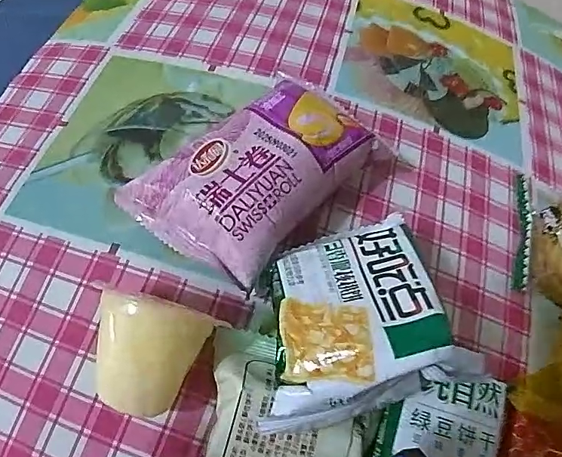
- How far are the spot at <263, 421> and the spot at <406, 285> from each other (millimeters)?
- about 59 mm
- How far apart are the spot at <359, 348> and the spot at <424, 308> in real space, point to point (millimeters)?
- about 23 mm
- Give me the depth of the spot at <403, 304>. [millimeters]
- about 133 mm
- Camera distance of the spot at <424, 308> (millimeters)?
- about 131 mm
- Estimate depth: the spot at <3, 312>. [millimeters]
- about 156 mm
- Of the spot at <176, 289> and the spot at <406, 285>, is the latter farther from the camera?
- no
